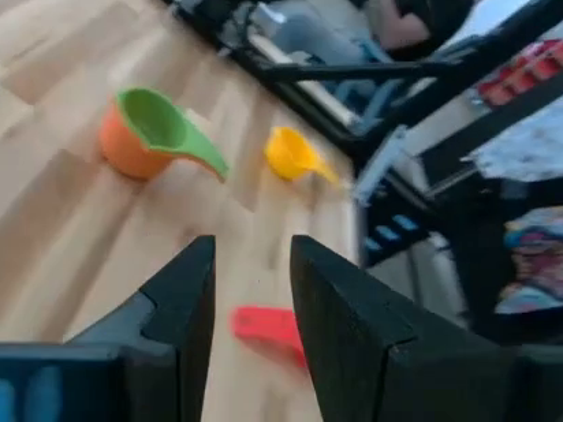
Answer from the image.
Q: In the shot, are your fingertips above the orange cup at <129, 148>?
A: no
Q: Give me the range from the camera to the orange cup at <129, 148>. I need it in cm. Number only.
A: 42.1
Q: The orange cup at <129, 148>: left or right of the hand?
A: left
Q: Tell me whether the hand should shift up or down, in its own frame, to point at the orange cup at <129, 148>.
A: down
